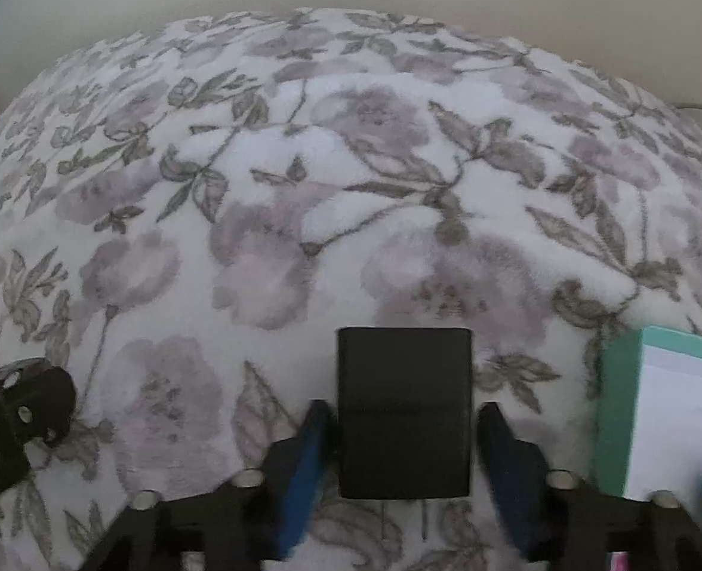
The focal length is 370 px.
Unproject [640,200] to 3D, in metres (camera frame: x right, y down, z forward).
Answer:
(0.165, -0.054, 0.160)

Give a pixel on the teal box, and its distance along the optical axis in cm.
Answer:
(617,398), 10.0 cm

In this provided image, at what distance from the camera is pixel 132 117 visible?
0.772ft

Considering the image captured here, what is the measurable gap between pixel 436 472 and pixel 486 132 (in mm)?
178

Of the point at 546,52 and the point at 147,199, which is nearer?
the point at 147,199

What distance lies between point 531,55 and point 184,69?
0.993ft

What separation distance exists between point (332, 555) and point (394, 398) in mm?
63

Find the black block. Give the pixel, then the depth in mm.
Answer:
(405, 410), 99 mm

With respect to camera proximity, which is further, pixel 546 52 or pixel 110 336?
pixel 546 52

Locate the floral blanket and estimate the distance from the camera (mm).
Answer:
(335, 202), 164 mm

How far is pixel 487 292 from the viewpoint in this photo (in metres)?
0.142

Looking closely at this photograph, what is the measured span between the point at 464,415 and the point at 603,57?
38.1 cm

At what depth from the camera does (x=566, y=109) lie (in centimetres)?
20.5

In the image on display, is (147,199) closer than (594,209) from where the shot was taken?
No

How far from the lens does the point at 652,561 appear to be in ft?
0.119

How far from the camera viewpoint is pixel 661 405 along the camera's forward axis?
4.27 inches

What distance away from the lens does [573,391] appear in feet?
0.395

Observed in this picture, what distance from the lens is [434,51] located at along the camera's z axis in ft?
0.801

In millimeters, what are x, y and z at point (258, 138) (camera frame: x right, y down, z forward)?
(-53, -81, 188)

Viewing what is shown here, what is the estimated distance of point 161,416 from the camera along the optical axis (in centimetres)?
12.8
